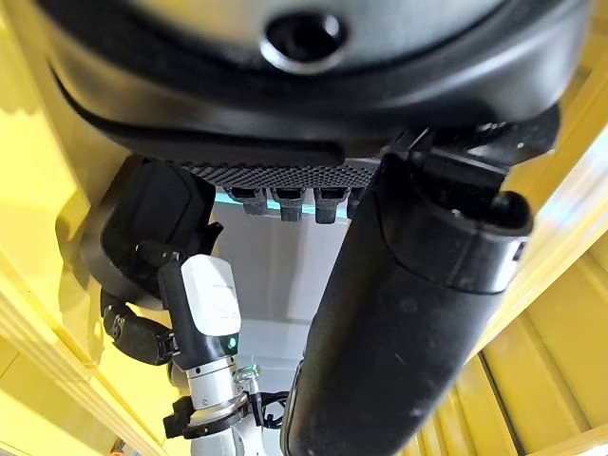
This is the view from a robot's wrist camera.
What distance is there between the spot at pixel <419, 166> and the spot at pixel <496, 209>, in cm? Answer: 2.0
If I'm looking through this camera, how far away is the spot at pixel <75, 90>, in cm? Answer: 6.1
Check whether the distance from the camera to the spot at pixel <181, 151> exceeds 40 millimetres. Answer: yes
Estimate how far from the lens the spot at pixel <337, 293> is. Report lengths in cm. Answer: 8.5
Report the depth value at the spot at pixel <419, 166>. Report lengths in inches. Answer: 2.5
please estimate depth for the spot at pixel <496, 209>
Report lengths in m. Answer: 0.064
